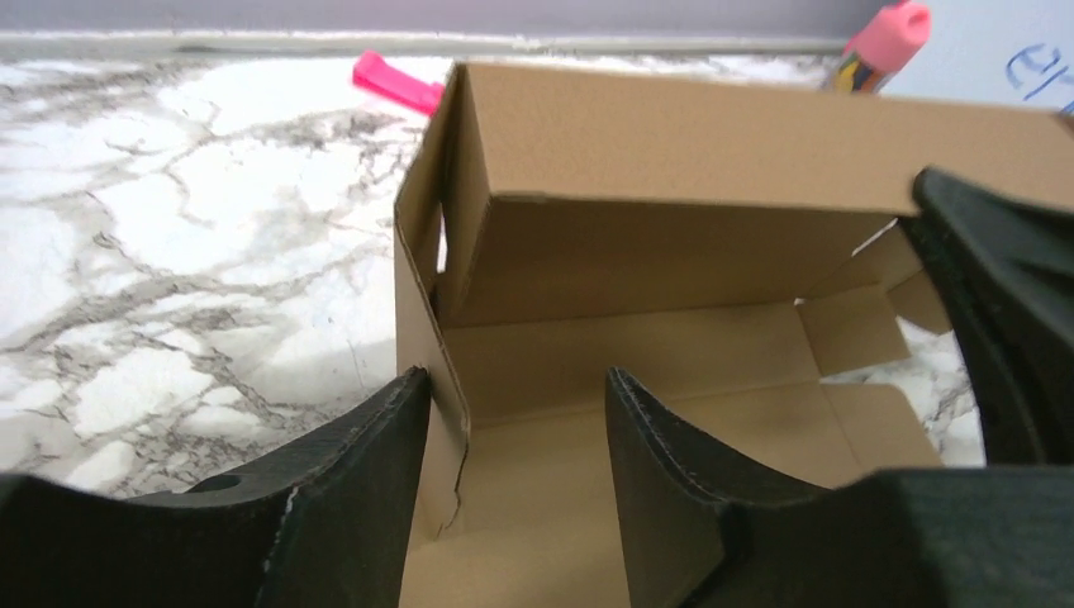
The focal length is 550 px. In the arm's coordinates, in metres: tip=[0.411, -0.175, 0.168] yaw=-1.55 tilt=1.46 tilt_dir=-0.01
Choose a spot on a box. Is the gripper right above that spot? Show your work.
Box: pixel (661, 205)
Where the gripper would land: (454, 513)
Error right in the image ≈ 0.036 m
Error up in the image ≈ 0.045 m
Image right, in the arm's axes = (cos(yaw), sin(yaw)) = (cos(-1.55), sin(-1.55)) = (0.021, -1.000)
Image up, in the arm's axes = (-sin(yaw), cos(yaw)) = (1.000, 0.021)
Move = error right × image right + error up × image up = 0.036 × (0.021, -1.000) + 0.045 × (1.000, 0.021) = (0.046, -0.035) m
New position = tip + move = (0.411, -0.175) + (0.046, -0.035) = (0.457, -0.210) m
Length of the move = √(0.046² + (-0.035)²) = 0.058 m
Lined up (within 0.02 m)? 0.058 ≥ 0.02, so no
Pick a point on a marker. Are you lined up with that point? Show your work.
Marker: pixel (885, 44)
Where the gripper would land: (454, 513)
Error right in the image ≈ 0.285 m
Error up in the image ≈ 0.324 m
Image right, in the arm's axes = (cos(yaw), sin(yaw)) = (cos(-1.55), sin(-1.55)) = (0.021, -1.000)
Image up, in the arm's axes = (-sin(yaw), cos(yaw)) = (1.000, 0.021)
Move = error right × image right + error up × image up = 0.285 × (0.021, -1.000) + 0.324 × (1.000, 0.021) = (0.330, -0.278) m
New position = tip + move = (0.411, -0.175) + (0.330, -0.278) = (0.741, -0.453) m
Length of the move = √(0.330² + (-0.278)²) = 0.431 m
Lined up (within 0.02 m)? 0.431 ≥ 0.02, so no
